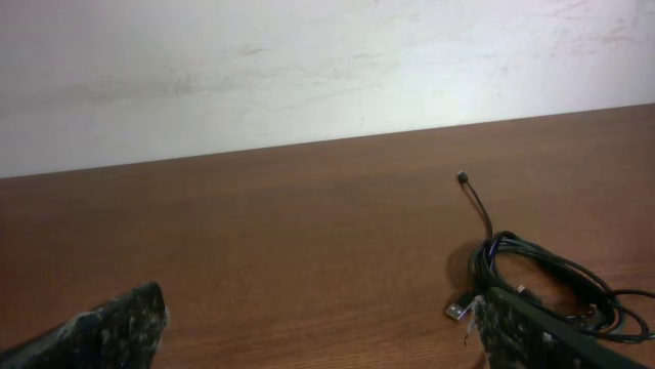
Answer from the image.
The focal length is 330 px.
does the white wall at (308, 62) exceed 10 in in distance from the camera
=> yes
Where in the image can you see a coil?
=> (548, 282)
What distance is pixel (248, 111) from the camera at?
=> About 23.2 in.
